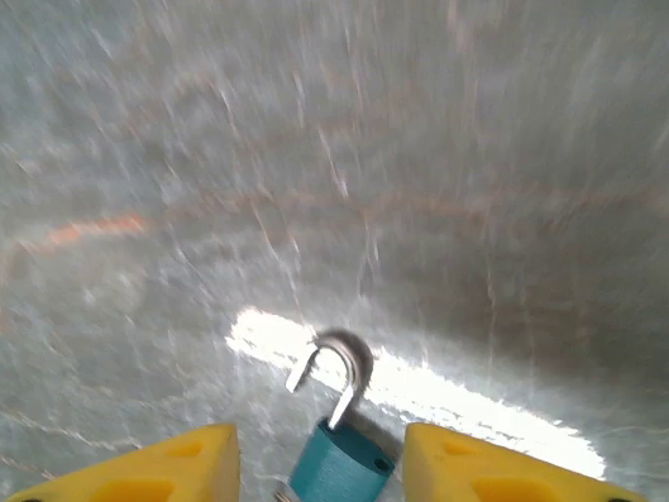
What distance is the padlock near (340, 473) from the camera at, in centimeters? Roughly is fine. 13
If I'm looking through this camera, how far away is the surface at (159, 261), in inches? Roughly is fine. 7
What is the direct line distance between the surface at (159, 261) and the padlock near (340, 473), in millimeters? 90
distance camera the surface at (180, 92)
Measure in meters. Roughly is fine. 0.15
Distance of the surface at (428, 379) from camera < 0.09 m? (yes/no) no
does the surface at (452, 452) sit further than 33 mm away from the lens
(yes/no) yes
